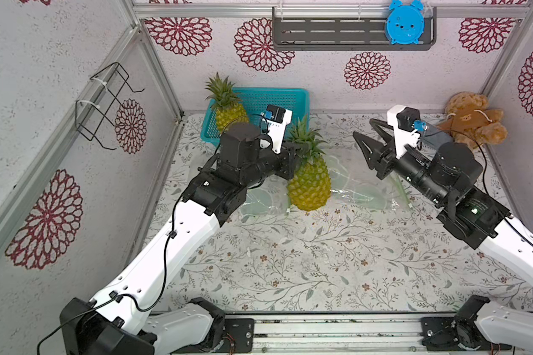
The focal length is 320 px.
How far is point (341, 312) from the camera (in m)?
0.798
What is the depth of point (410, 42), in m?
0.914
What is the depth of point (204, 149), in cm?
112.3
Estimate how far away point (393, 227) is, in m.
0.938
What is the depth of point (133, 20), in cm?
95.1
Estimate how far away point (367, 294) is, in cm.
82.0
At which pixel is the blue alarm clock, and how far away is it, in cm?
(405, 22), 90.2 cm
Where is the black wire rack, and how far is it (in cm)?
(87, 115), 73.4 cm
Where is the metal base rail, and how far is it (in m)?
(401, 336), 0.769 m
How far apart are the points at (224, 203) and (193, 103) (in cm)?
83.8
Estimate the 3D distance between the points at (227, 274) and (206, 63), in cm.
70.0
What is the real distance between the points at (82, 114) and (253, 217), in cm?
51.2
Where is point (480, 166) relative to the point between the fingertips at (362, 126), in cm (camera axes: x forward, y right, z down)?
-16.1, 15.5, 6.8
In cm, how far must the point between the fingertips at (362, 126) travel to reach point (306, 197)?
23.6
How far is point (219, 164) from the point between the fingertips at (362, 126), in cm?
28.5
